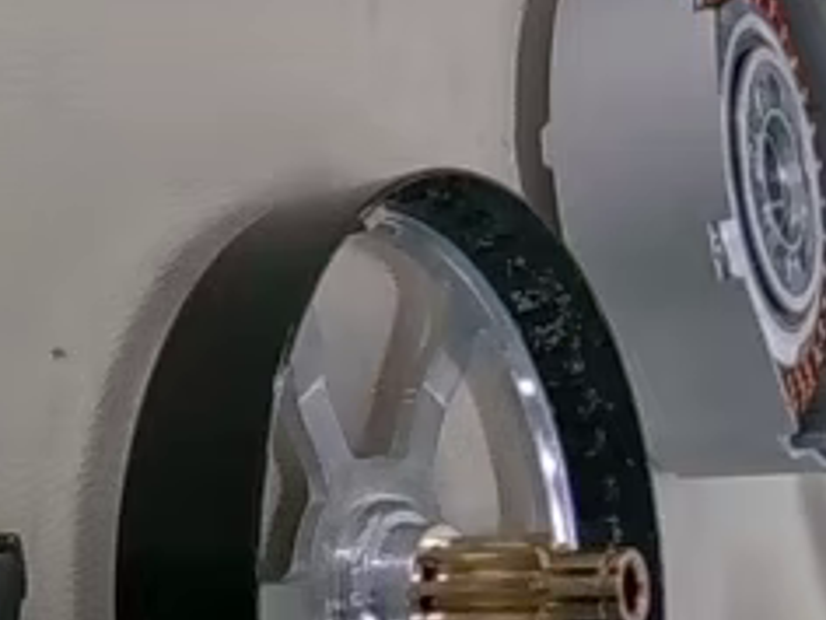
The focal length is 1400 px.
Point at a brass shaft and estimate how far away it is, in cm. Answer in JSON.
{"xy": [537, 590], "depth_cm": 13.2}
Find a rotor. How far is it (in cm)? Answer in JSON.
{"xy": [414, 611], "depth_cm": 13.5}
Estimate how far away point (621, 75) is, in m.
0.190
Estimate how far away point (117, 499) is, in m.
0.119
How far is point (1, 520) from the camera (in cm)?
10.8
